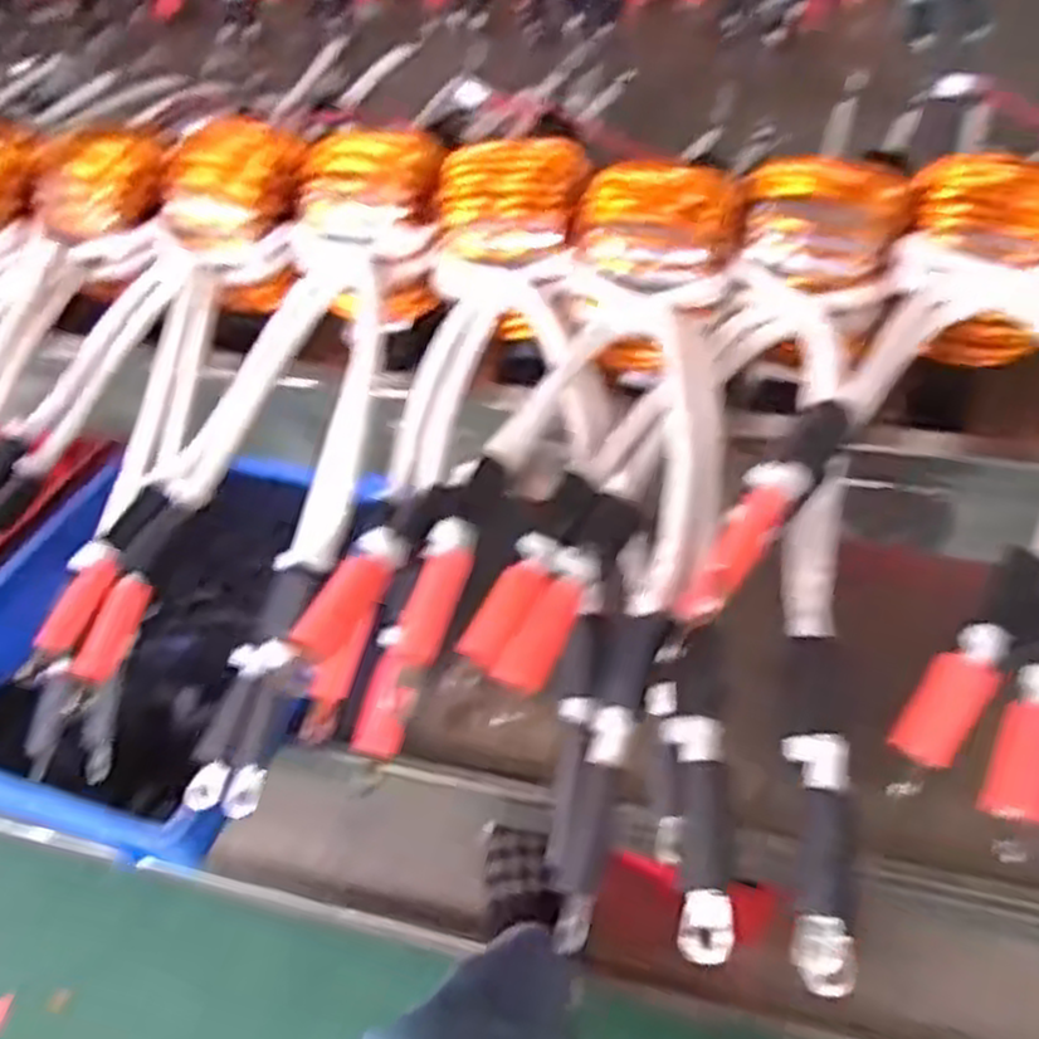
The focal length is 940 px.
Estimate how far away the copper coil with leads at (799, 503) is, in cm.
32.0
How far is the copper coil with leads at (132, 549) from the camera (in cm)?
42.1
